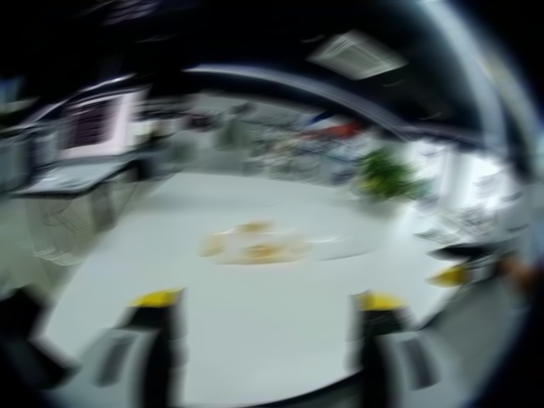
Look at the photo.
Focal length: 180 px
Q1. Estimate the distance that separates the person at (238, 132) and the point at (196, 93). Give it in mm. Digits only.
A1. 4121

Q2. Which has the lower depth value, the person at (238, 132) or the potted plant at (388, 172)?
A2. potted plant

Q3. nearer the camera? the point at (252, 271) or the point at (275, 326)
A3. point at (275, 326)

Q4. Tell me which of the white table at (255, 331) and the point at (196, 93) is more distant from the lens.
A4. point at (196, 93)

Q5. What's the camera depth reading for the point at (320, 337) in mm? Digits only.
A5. 187

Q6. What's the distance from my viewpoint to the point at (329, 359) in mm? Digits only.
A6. 153

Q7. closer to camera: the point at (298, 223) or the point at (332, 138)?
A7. point at (298, 223)

